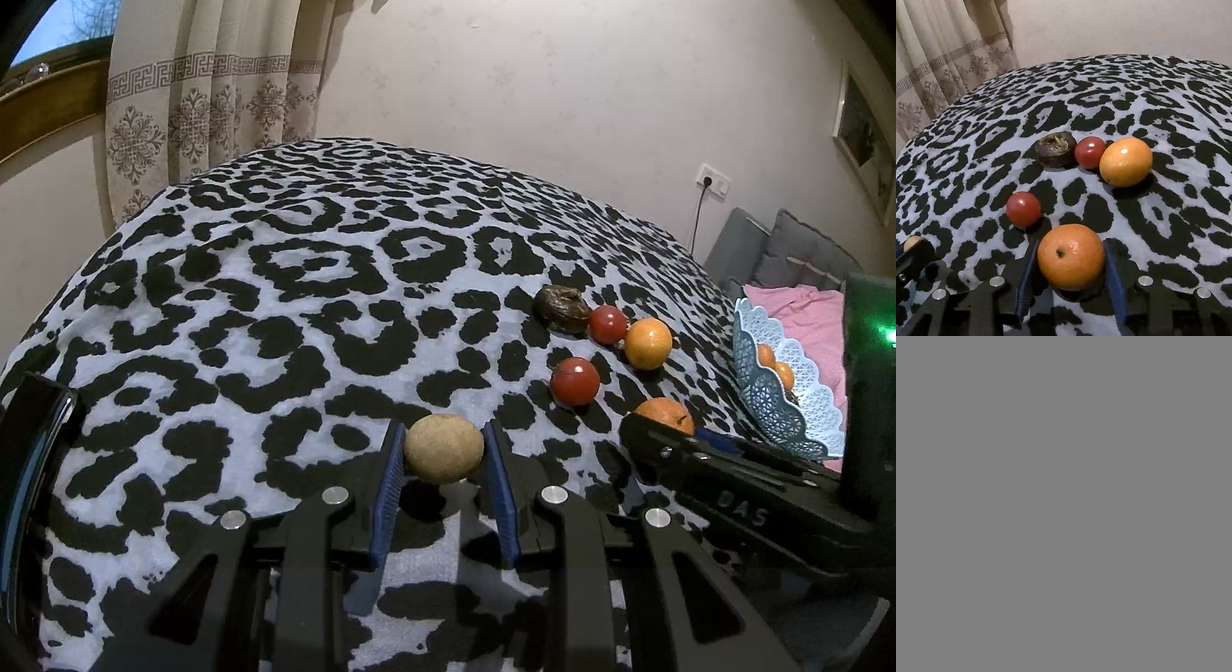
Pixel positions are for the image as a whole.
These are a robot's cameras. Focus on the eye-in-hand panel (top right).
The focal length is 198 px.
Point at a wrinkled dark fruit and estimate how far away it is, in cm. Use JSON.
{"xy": [1055, 148], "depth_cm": 17.5}
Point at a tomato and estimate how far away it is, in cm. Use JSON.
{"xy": [1089, 152], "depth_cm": 16.3}
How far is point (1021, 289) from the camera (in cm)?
7.6
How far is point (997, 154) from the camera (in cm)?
22.2
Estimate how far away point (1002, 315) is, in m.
0.064
